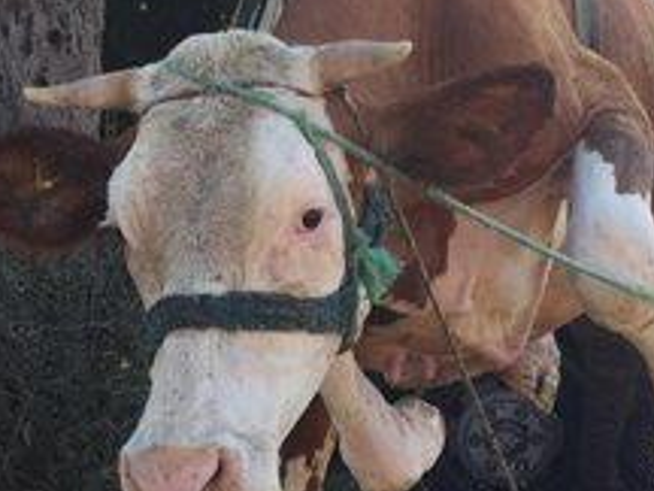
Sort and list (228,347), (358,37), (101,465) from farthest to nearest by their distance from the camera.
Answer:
(101,465)
(358,37)
(228,347)

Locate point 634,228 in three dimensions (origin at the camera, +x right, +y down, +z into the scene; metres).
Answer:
(0.66, -0.04, 3.88)

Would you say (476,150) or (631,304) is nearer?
(476,150)

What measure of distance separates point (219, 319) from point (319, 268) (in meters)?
0.22

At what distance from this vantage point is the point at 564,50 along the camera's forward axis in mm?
4043

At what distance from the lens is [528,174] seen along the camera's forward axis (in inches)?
143

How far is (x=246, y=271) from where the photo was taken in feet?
9.53

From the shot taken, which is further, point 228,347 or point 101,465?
point 101,465

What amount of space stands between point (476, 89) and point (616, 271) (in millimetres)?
819

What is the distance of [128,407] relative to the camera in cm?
520

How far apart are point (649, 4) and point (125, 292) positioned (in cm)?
171

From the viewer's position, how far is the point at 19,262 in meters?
5.24

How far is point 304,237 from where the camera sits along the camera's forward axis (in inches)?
118

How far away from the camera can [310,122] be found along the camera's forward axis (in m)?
3.02

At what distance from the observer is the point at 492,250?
3.88 m

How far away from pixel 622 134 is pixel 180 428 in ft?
5.35

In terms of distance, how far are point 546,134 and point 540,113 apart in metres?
0.42

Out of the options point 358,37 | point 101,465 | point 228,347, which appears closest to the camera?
point 228,347

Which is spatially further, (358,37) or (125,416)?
(125,416)

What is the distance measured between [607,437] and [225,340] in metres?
4.16

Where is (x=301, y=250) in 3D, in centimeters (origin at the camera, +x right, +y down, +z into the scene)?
(-4, 1, 298)

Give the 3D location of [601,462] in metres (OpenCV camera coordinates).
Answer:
(1.03, 0.82, 6.79)

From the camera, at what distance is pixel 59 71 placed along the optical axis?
5713 mm
